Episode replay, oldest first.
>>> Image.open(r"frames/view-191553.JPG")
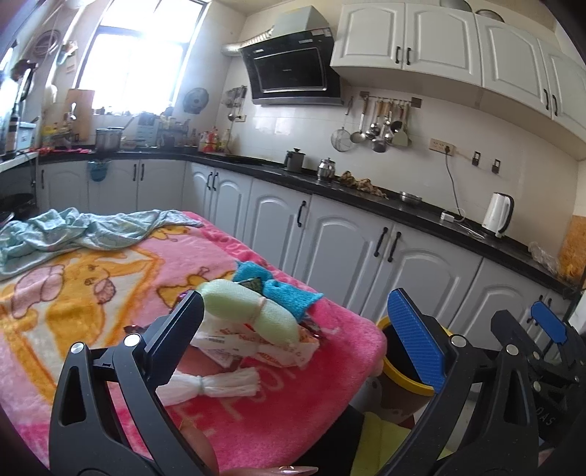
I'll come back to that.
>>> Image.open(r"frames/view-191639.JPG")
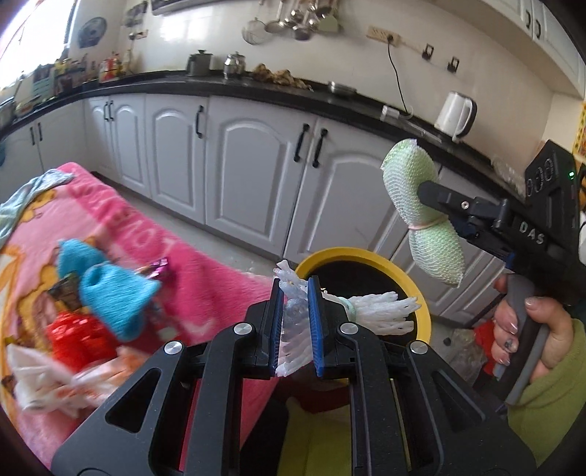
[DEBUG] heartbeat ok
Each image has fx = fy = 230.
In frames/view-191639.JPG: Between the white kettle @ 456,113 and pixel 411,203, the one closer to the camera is pixel 411,203.
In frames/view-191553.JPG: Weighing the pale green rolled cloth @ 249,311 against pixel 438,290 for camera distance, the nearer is the pale green rolled cloth @ 249,311.
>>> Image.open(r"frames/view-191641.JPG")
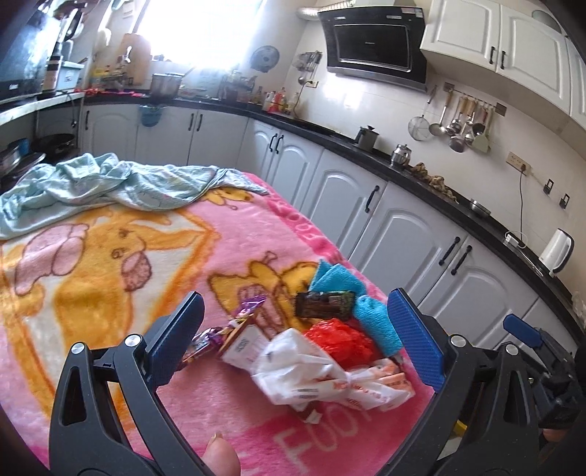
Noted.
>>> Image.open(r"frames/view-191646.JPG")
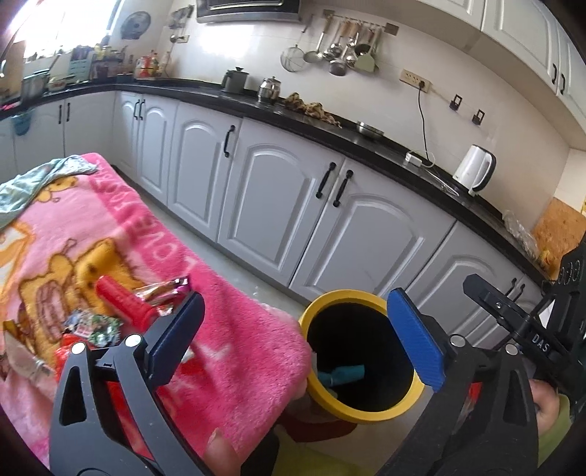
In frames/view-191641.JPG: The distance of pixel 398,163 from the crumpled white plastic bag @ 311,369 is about 1202 mm.
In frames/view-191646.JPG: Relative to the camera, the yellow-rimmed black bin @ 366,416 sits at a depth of 231 mm.
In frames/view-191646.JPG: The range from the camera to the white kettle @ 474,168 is 727 mm.
